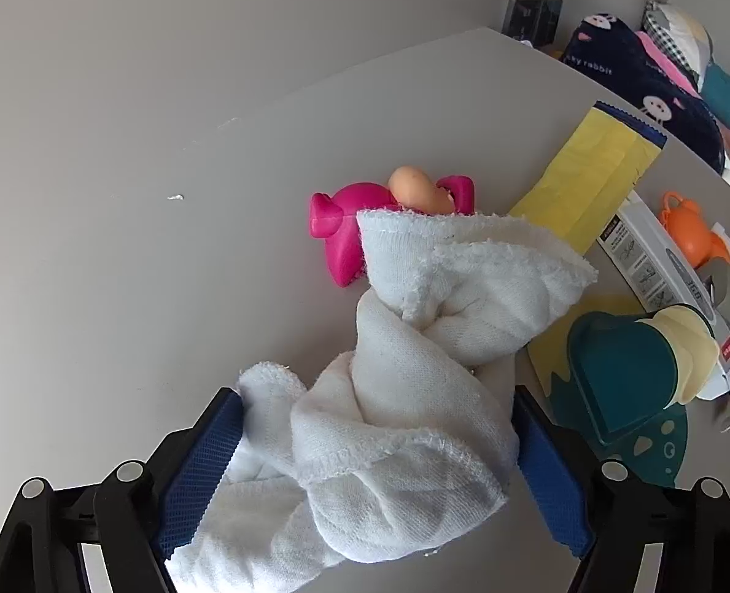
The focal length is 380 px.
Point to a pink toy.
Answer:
(347, 225)

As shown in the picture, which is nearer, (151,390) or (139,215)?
(151,390)

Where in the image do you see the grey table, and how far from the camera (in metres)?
[96, 219], 0.171 metres

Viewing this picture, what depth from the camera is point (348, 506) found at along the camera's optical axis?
0.07 m

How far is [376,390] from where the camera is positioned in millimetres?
85

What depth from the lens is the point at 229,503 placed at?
0.10 m

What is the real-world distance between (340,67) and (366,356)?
0.25 metres

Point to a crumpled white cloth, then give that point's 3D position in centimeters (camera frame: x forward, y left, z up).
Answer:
(422, 378), at (8.1, -1.3, -1.8)

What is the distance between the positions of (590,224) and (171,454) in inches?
6.73

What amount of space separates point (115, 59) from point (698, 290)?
1.010 feet

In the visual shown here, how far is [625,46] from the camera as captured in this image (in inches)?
14.28

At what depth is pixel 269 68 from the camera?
0.21 metres

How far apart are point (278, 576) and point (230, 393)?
0.178ft

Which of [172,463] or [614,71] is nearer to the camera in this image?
[172,463]

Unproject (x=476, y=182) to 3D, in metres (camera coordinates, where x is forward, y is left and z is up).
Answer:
(0.190, -0.059, 0.061)

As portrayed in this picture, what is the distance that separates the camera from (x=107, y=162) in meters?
0.17

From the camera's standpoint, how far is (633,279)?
0.15m

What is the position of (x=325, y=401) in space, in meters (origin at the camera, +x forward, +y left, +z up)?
(0.090, 0.010, -0.025)

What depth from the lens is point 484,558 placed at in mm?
102

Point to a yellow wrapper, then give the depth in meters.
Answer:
(588, 175), 0.147 meters

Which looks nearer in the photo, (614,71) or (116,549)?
(116,549)
